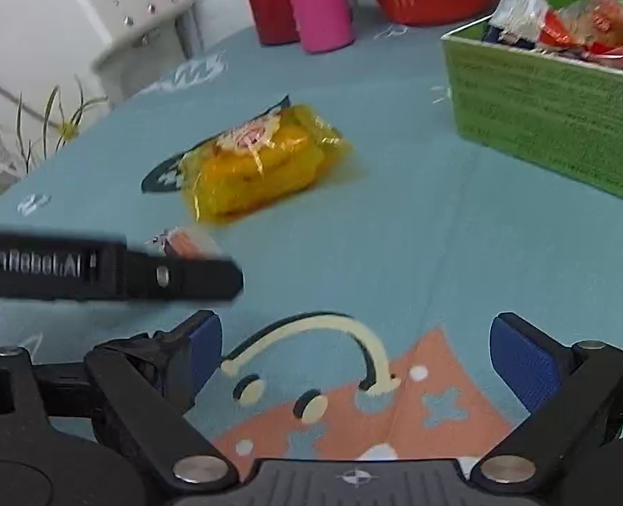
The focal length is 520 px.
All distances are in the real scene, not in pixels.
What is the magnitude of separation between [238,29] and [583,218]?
74.5 centimetres

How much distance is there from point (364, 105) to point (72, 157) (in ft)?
1.04

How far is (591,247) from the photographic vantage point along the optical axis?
214 millimetres

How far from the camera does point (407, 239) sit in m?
0.26

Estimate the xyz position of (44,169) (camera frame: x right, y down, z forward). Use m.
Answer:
(-0.291, -0.082, 0.510)

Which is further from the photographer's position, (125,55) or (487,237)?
(125,55)

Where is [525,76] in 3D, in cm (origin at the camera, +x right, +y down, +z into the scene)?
(11.1, -9.0, 24.4)

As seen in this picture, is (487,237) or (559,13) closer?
(487,237)

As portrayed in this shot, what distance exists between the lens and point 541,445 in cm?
6.3

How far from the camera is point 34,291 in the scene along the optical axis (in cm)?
14.1

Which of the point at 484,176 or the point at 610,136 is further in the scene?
the point at 484,176

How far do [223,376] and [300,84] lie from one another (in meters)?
0.35

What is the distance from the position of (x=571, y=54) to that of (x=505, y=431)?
9.10 inches

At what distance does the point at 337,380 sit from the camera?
0.20 metres

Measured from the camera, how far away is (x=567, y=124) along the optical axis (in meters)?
0.24

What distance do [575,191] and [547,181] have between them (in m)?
0.02

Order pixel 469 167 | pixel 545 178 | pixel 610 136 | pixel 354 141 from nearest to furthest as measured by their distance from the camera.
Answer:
pixel 610 136, pixel 545 178, pixel 469 167, pixel 354 141

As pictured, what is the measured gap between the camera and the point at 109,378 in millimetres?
83

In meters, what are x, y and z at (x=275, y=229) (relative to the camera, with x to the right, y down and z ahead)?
(-0.020, -0.013, 0.299)

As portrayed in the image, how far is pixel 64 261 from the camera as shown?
0.482ft

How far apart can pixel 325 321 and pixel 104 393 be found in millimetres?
157

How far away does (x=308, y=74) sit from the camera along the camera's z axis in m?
0.51

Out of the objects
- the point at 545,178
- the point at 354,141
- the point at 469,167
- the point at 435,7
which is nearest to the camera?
the point at 545,178
